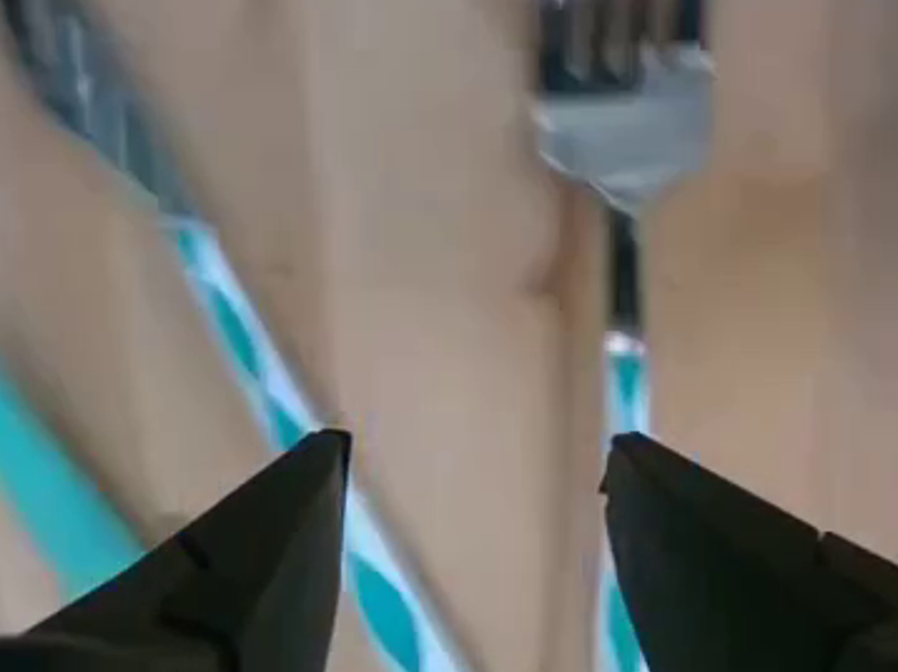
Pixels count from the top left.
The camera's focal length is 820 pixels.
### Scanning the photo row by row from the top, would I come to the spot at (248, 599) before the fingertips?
No

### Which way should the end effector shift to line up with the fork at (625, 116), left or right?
Right

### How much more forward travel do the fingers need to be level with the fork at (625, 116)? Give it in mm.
53 millimetres

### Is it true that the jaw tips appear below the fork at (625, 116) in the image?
Yes

